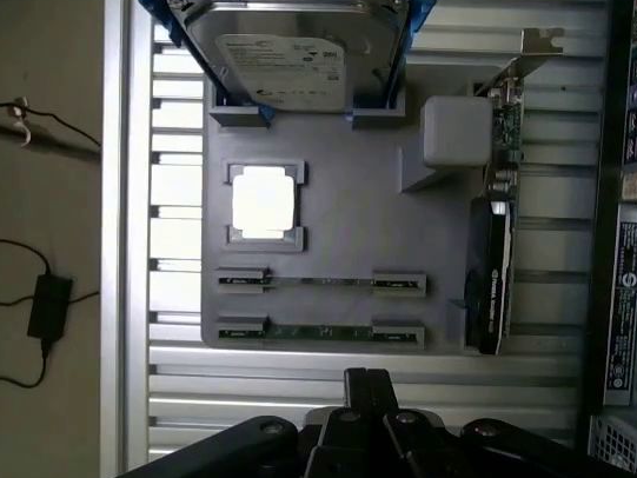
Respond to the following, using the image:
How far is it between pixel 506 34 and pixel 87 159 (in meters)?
1.15

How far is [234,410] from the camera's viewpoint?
1.145 feet

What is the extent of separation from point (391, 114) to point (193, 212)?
161 millimetres

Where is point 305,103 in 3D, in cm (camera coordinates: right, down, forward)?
(-0.8, -8.9, 30.7)

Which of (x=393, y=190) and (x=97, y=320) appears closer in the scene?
(x=393, y=190)

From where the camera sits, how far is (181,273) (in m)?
0.35

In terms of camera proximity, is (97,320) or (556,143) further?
(97,320)

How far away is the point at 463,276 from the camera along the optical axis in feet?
1.08

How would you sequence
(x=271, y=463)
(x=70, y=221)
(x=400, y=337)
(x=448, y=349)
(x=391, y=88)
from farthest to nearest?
(x=70, y=221) > (x=448, y=349) > (x=400, y=337) > (x=391, y=88) > (x=271, y=463)

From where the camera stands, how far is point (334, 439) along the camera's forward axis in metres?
0.10

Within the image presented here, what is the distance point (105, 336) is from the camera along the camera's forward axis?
35.0 centimetres

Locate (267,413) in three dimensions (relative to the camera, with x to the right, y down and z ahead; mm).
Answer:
(-38, 132, 347)

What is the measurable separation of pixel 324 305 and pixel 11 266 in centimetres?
121.7

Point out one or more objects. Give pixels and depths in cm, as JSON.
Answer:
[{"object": "ram", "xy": [319, 332], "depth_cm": 33.4}, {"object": "grey holder tray", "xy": [344, 216], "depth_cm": 33.3}, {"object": "slatted metal table", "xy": [191, 382], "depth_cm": 35.0}]

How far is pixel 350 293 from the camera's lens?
1.095 ft

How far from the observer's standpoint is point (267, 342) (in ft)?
1.11

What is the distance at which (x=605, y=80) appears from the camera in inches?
12.43

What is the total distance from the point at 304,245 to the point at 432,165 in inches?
6.00
